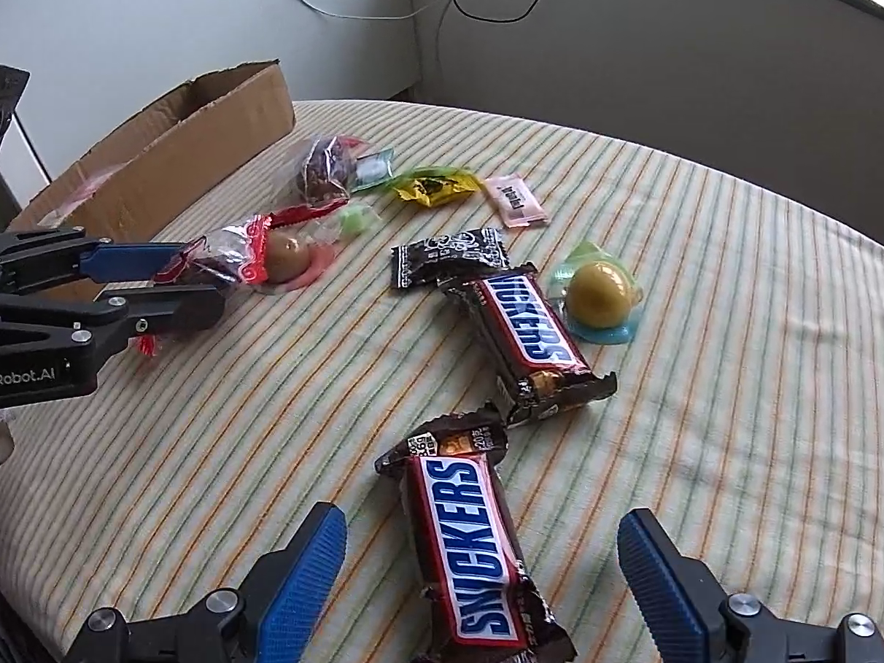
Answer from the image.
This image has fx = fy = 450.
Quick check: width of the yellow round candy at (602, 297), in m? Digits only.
0.026
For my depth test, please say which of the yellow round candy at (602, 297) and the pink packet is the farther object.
pink packet
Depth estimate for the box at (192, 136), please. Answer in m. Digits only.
0.219
